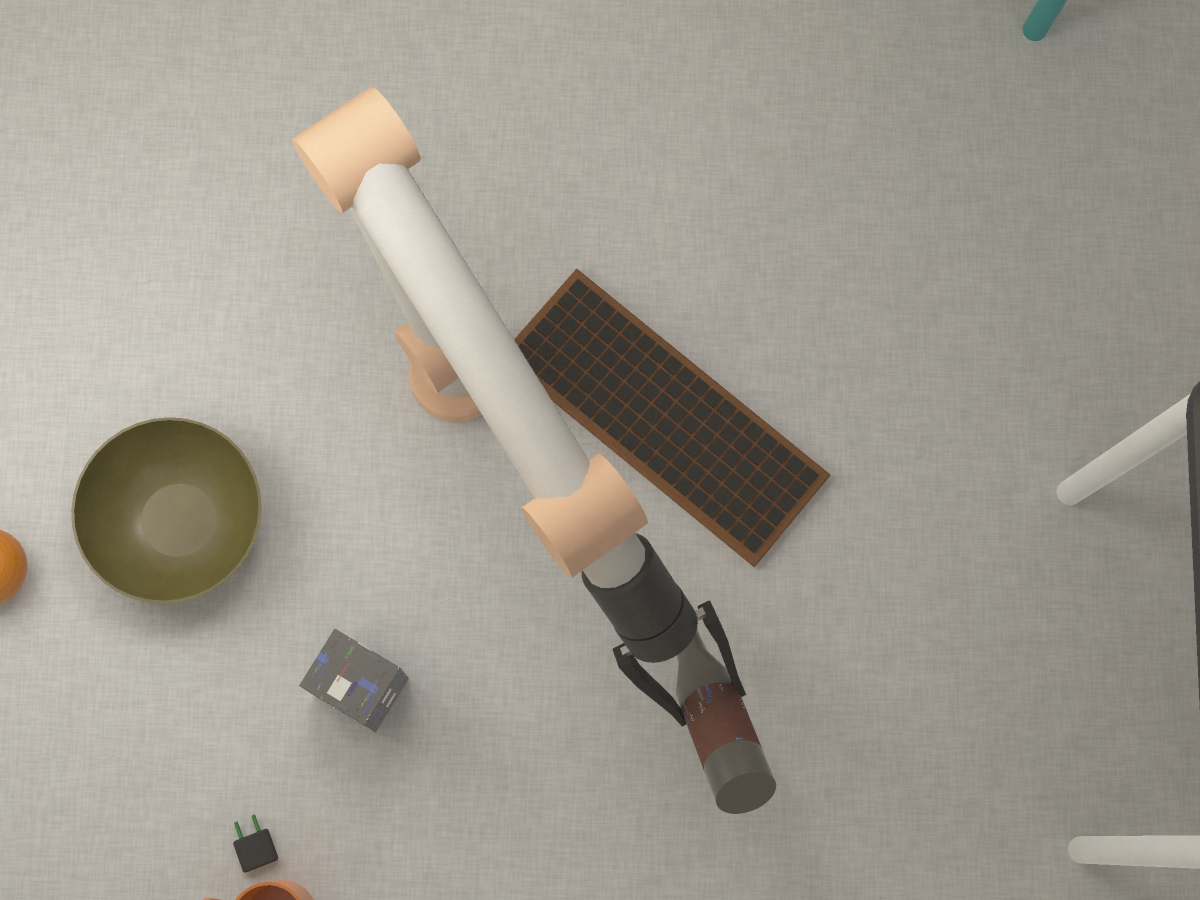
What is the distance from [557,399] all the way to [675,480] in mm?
155

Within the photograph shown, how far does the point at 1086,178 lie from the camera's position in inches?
83.75

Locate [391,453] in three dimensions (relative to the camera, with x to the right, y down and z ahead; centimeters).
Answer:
(-22.5, 0.4, 203.9)

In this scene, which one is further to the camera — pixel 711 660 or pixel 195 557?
pixel 195 557

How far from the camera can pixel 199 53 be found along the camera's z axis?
2.124m

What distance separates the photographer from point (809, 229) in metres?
2.105

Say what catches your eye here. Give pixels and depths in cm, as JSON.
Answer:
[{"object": "keyboard", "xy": [668, 418], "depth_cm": 204.2}, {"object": "box", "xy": [354, 680], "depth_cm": 186.4}]

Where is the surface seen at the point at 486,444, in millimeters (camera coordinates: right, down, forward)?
(-123, -6, 2044)

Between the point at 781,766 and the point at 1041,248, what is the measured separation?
2.120ft

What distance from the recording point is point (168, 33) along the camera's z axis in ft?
6.982

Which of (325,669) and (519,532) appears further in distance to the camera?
(519,532)

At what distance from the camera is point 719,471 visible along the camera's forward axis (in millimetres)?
2029

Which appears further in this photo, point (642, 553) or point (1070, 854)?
point (1070, 854)

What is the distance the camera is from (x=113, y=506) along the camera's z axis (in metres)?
2.000

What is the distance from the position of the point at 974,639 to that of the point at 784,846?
30.0cm

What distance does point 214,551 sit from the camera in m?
2.004

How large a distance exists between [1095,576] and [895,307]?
0.364 metres

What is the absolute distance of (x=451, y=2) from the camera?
7.042 ft
